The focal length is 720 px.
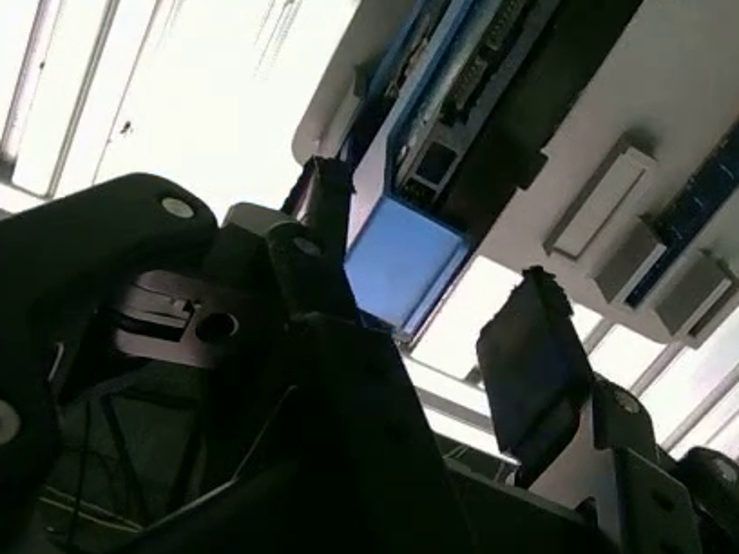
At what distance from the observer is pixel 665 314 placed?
1.073ft

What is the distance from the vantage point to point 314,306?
9.9cm

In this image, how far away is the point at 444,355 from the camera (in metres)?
0.360

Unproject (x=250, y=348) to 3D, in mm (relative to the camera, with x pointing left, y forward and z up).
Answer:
(17, 105, -10)

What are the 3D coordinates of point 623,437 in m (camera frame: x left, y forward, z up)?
(-0.039, 0.109, -0.025)

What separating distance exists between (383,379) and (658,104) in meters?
0.244

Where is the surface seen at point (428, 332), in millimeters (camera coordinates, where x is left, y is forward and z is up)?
(-29, 354, -27)

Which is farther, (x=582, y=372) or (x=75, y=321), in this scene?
(x=582, y=372)

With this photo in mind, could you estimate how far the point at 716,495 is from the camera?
108 millimetres

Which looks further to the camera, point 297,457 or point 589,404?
point 589,404

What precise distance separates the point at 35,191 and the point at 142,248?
0.840 ft

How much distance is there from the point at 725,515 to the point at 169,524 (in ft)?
0.270

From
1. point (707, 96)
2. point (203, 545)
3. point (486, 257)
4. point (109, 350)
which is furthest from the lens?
point (486, 257)

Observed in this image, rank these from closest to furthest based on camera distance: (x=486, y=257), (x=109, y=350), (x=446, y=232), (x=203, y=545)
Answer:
1. (x=203, y=545)
2. (x=109, y=350)
3. (x=446, y=232)
4. (x=486, y=257)

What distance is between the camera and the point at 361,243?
0.151 m

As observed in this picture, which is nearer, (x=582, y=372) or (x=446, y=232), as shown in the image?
(x=582, y=372)

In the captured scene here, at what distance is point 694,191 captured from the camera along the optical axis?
0.979 feet

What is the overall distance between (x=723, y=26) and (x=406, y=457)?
26.2cm

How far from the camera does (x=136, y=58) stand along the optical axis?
0.290 metres

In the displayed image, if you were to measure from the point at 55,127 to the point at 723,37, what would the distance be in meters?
0.271

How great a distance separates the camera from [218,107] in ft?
0.981

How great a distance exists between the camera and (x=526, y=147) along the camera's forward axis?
144 mm

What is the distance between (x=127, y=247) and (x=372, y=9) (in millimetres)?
211
